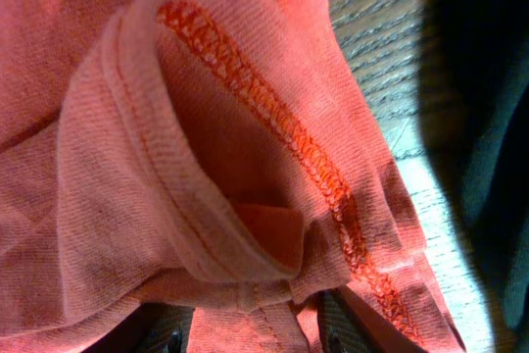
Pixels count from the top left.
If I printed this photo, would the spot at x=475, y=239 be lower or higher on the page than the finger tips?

The spot at x=475, y=239 is higher in the photo.

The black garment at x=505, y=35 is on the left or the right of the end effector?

Measured against the claw, the black garment at x=505, y=35 lies right.

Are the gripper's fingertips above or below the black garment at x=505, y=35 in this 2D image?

The gripper's fingertips appear below the black garment at x=505, y=35 in the 2D image.

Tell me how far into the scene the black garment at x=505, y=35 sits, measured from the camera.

The range from the camera to the black garment at x=505, y=35 is 2.1in.

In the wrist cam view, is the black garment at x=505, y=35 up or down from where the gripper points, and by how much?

Viewed through the wrist-mounted camera, the black garment at x=505, y=35 is displaced vertically from the gripper's boresight by 2.8in up.

